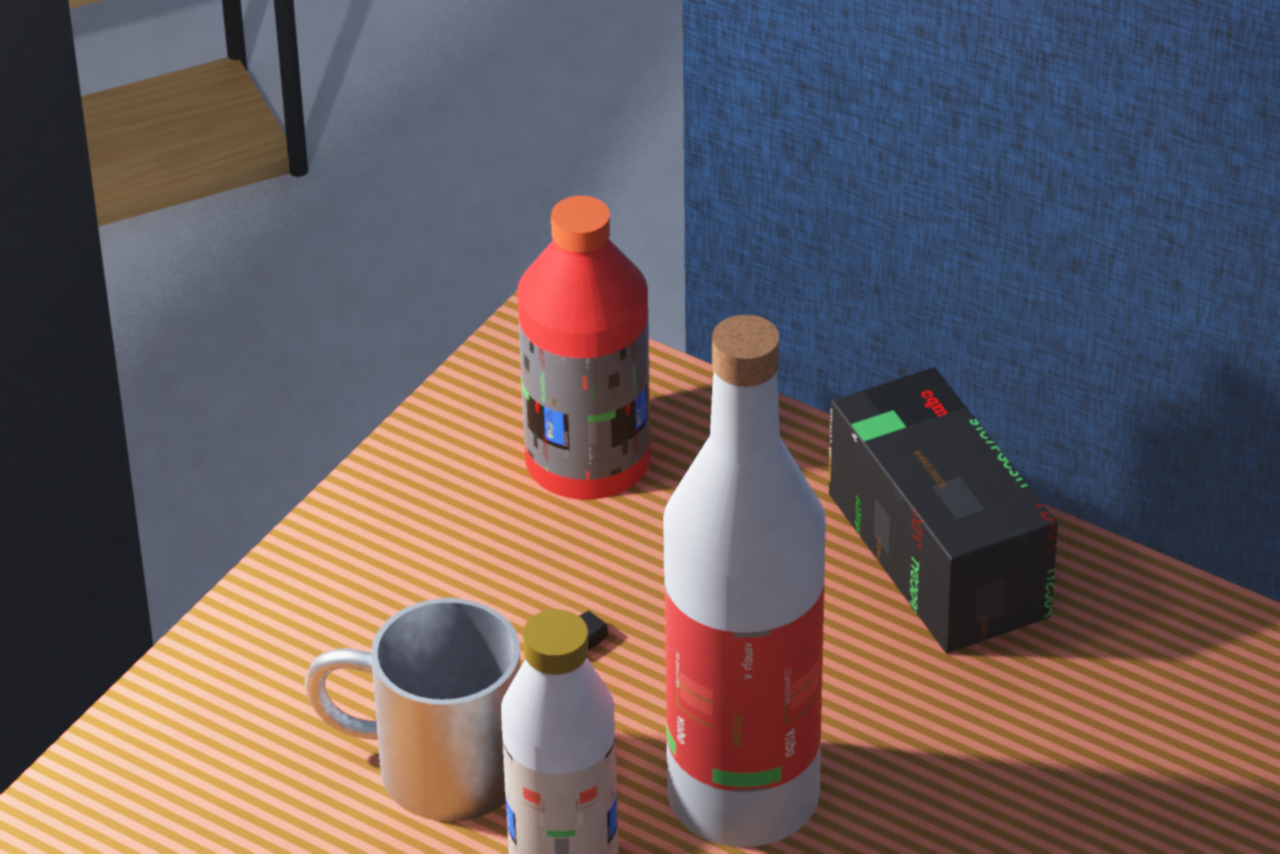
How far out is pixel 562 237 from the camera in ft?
7.03

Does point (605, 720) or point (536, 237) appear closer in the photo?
point (605, 720)

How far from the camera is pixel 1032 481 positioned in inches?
98.81

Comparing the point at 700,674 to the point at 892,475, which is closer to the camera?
the point at 700,674

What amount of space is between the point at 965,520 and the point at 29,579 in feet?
2.57

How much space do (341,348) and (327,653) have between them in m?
1.35

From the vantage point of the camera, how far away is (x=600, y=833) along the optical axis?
1.99 metres

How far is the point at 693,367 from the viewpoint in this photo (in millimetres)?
2315

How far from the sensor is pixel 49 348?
259.1 cm

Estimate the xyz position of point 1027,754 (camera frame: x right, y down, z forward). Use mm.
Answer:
(195, 165, 2096)

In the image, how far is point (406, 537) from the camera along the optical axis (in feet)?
7.28

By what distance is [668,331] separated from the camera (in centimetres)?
340.2

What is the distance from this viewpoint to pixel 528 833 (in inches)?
78.37

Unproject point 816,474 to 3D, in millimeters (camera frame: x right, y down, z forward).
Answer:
(95, 26, 2250)

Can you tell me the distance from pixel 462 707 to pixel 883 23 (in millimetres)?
546

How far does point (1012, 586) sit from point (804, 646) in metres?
0.20

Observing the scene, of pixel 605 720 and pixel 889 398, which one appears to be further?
pixel 889 398
